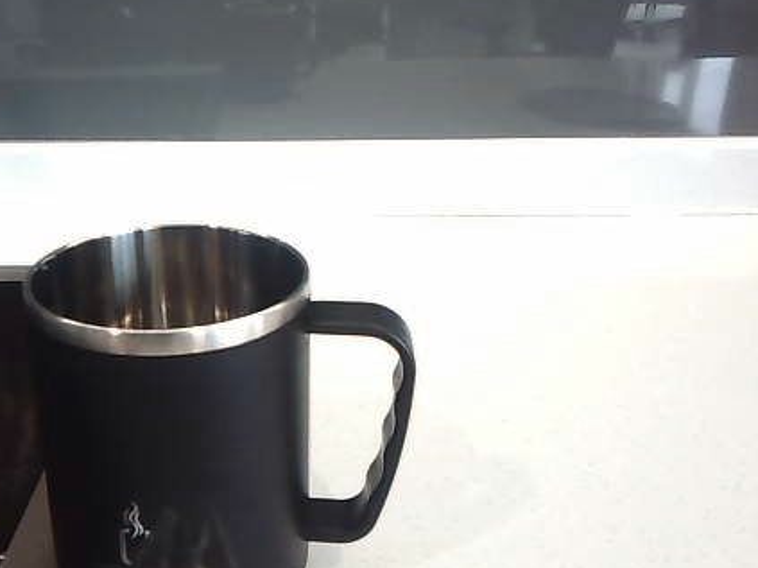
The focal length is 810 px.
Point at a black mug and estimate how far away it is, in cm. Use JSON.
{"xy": [172, 332], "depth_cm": 20.3}
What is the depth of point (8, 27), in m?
0.598
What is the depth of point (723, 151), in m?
0.602
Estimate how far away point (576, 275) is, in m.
0.515
